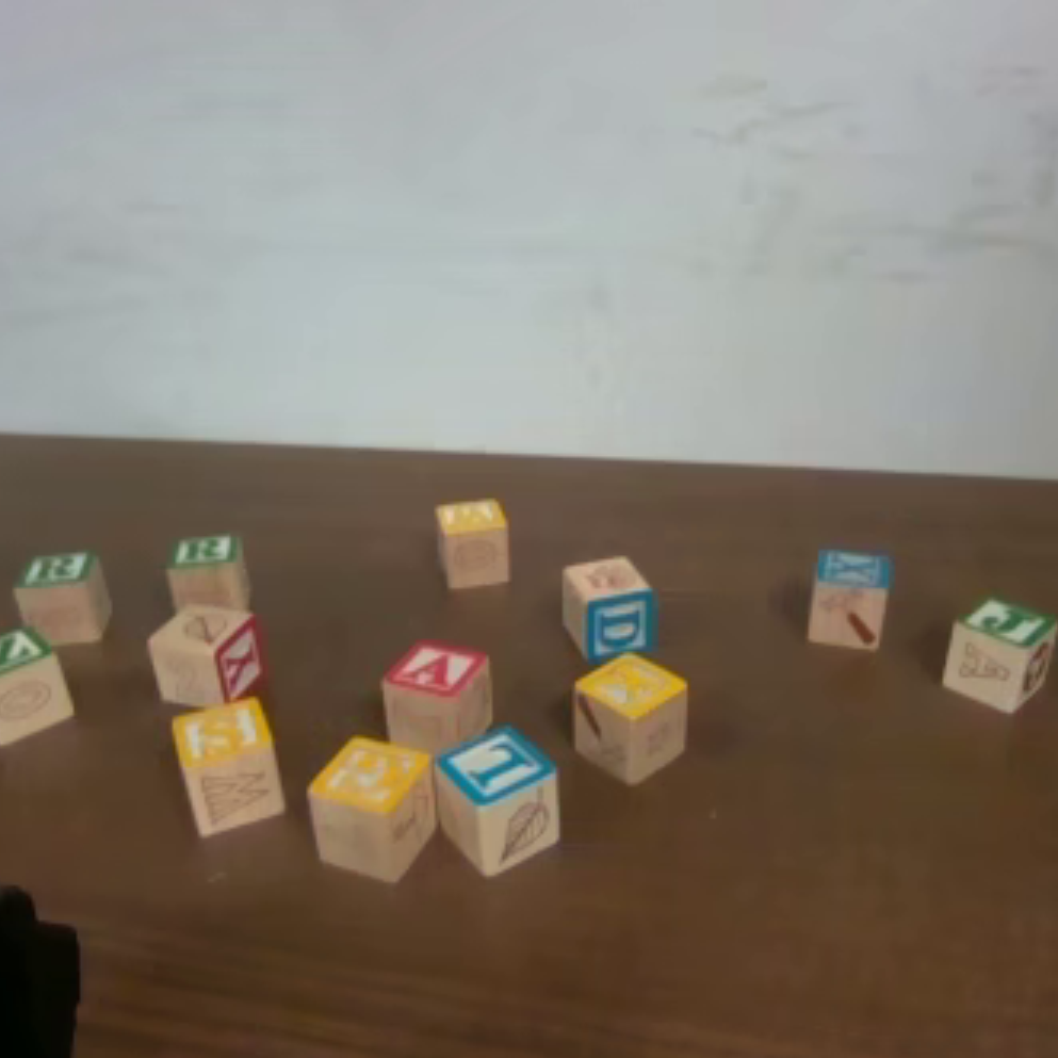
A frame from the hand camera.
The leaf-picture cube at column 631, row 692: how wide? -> 4.0 cm.
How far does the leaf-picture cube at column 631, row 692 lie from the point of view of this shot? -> 37.5 cm.
